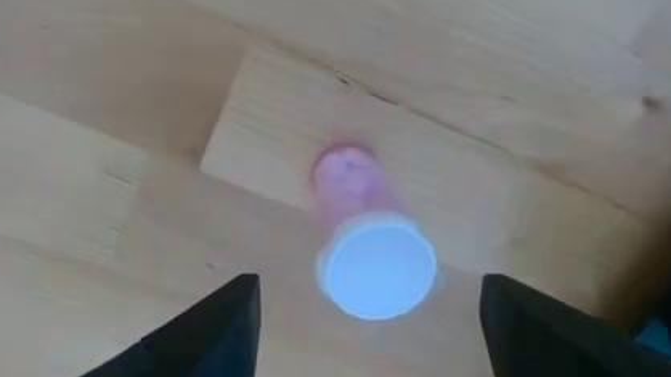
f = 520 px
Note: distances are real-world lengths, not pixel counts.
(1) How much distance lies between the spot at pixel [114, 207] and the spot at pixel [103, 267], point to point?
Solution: Approximately 0.024m.
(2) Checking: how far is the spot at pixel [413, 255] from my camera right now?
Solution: Approximately 0.119m.
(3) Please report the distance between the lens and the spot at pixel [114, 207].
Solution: Approximately 0.173m.
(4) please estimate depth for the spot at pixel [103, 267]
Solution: Approximately 0.182m.
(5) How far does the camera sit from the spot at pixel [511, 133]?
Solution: Approximately 0.179m.
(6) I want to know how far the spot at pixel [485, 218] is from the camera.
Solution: Approximately 0.192m.
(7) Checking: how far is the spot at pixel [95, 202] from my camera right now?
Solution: Approximately 0.172m.
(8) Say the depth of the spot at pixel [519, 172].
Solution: Approximately 0.185m.
